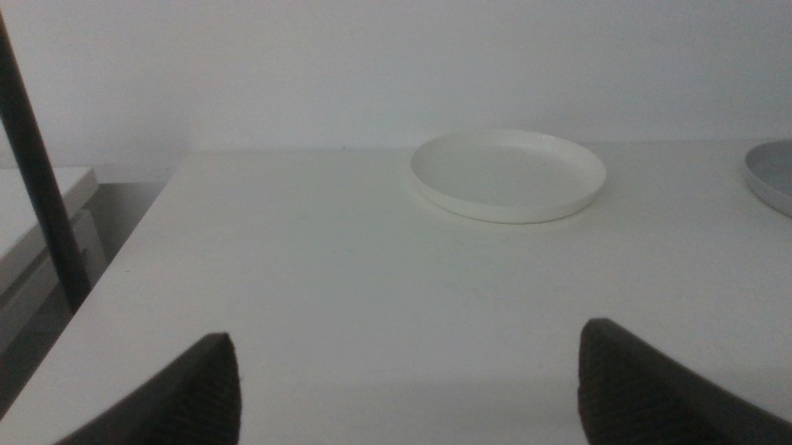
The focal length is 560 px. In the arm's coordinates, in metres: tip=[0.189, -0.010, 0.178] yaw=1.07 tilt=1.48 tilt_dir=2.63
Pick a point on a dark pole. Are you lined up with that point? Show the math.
Dark pole: at (17, 116)
Going straight down, the gripper lands: below the picture
Error right in the picture ≈ -0.256 m
Error up in the picture ≈ 0.282 m
Picture right, in the arm's axes = (cos(yaw), sin(yaw)) = (cos(1.07), sin(1.07)) = (0.480, 0.877)
Picture up, in the arm's axes = (-sin(yaw), cos(yaw)) = (-0.877, 0.480)
Move = error right × picture right + error up × picture up = -0.256 × (0.480, 0.877) + 0.282 × (-0.877, 0.480) = (-0.370, -0.089) m
Target = tip + move = (0.189, -0.010) + (-0.370, -0.089) = (-0.181, -0.099) m
Length of the move = √((-0.370)² + (-0.089)²) = 0.381 m
Lined up (within 0.02 m)? 0.381 ≥ 0.02, so no
